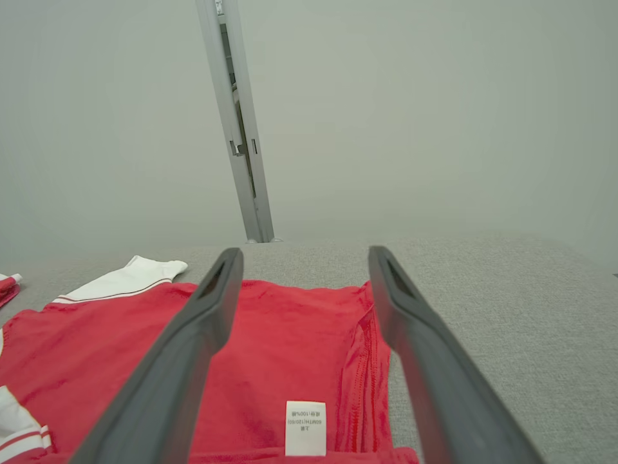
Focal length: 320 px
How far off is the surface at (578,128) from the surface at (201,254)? 822 mm.
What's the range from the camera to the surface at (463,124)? 709 mm.
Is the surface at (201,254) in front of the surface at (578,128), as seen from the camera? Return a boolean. True
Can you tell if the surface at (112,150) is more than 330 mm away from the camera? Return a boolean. True
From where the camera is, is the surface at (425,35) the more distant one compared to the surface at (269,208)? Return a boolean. False
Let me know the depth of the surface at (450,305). 341 mm.
